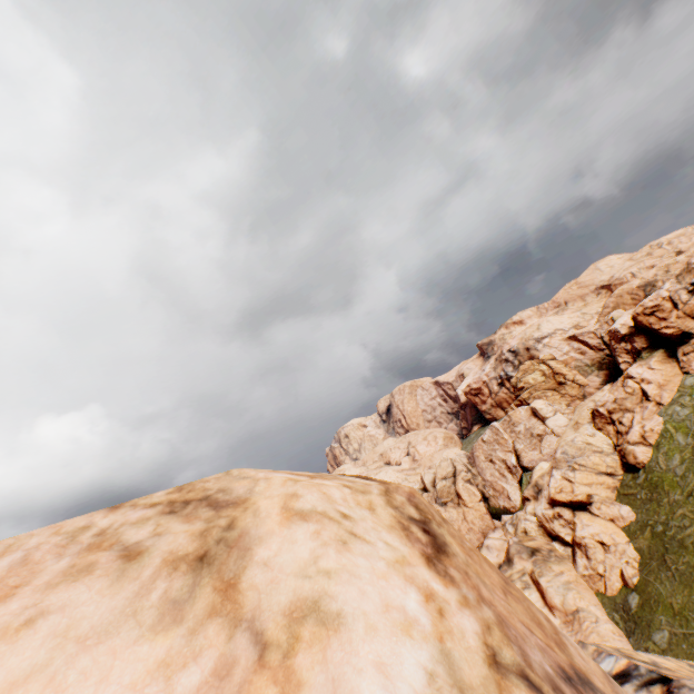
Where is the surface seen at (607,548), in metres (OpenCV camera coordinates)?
(18.24, 14.17, 24.58)

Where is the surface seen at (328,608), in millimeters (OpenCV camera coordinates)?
(-92, 1326, 1781)

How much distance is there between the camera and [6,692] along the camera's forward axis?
1.44 m

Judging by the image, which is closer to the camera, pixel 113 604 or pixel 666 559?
pixel 113 604

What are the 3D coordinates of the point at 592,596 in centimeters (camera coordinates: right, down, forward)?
(1634, 1669, 2340)

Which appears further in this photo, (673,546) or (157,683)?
(673,546)

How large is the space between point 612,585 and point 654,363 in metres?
17.9

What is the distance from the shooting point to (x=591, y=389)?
37618mm

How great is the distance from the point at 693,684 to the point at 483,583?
175 inches

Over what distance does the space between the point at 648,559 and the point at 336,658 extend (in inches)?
1188

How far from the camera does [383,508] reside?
9.32 feet

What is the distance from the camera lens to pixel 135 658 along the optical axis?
156 centimetres

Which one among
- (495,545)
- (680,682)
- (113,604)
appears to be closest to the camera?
(113,604)

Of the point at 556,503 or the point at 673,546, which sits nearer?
the point at 673,546

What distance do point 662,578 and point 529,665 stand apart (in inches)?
1103

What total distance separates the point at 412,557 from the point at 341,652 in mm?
890

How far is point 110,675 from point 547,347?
4893 centimetres

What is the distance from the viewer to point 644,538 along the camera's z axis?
23017 millimetres

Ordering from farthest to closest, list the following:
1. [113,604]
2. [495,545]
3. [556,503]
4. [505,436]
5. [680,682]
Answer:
[505,436], [495,545], [556,503], [680,682], [113,604]

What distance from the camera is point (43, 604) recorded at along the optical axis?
1.79m

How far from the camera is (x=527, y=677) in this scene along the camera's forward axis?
1.78 m

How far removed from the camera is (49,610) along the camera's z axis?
1766mm

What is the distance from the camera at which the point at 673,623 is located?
18522mm
